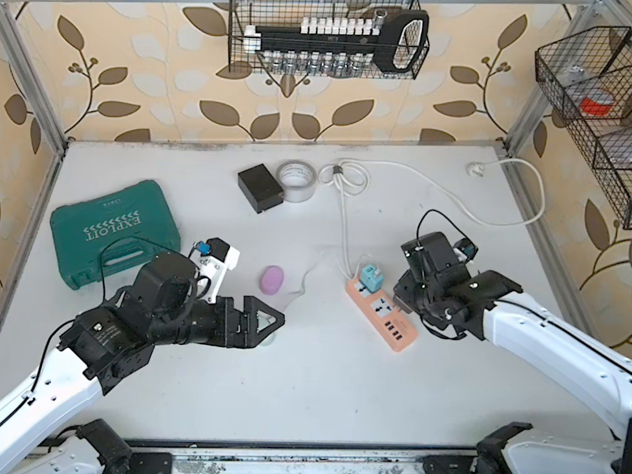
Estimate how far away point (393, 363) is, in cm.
88.6
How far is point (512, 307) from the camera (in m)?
0.56
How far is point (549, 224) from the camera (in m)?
1.12
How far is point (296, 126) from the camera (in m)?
1.22
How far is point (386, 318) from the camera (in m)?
0.90
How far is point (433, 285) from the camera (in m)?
0.65
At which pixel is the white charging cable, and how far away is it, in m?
(327, 262), 0.998 m
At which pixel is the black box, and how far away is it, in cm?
(264, 192), 107.9 cm
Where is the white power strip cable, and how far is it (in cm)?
(474, 170), 114.5 cm
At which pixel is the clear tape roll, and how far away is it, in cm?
(298, 179), 114.8 cm
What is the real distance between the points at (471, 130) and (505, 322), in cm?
79.0
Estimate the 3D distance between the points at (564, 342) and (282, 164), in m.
0.71
